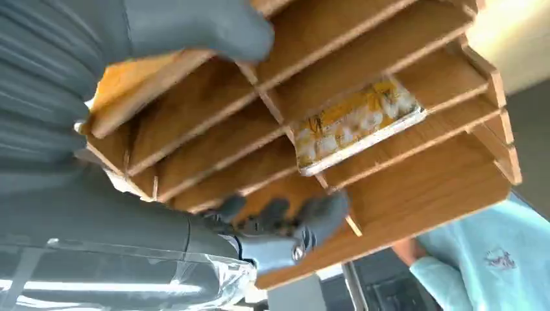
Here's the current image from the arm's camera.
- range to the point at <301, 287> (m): 1.036
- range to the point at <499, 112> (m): 0.136
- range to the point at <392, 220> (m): 0.181
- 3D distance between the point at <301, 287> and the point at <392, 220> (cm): 96.2
